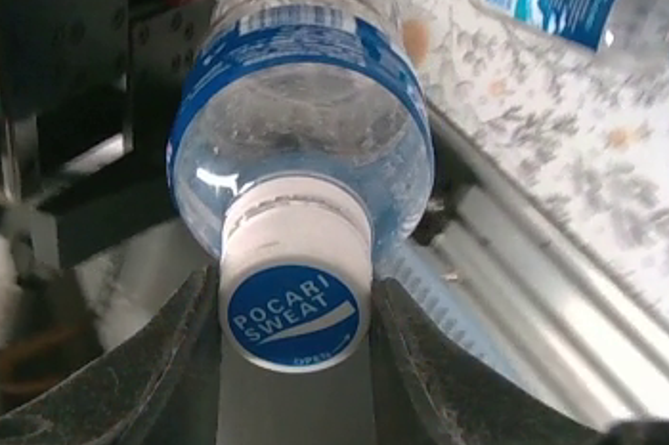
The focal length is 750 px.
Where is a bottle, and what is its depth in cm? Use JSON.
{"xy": [301, 169], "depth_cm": 15.8}
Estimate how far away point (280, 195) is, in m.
0.149
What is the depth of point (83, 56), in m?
0.213
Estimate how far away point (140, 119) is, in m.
0.248
